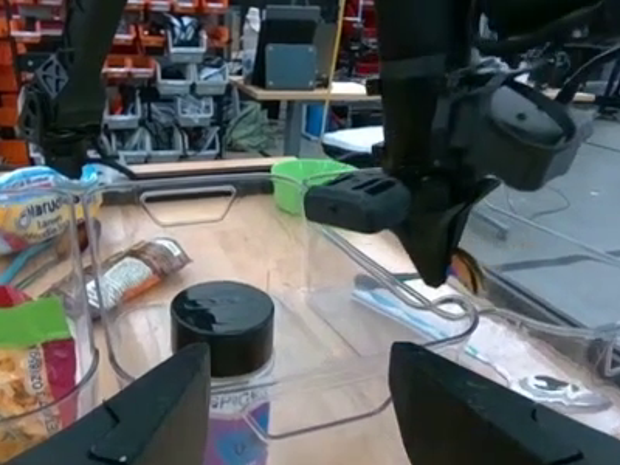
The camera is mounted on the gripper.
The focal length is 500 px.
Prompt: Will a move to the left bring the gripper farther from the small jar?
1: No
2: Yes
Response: 1: No

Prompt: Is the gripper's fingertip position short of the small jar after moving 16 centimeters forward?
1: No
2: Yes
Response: 1: No

